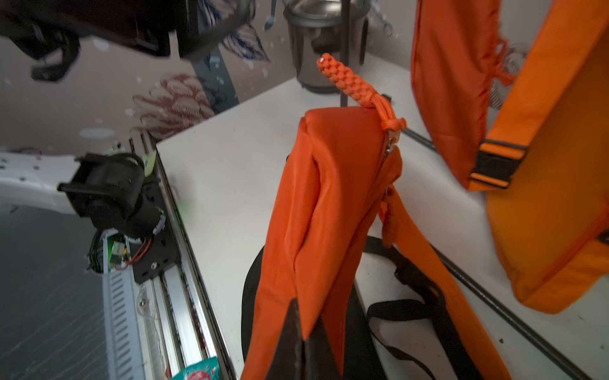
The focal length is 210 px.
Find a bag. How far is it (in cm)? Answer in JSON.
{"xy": [548, 215], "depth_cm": 22.7}
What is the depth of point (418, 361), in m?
0.260
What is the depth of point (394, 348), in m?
0.271
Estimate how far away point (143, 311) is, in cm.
32.5
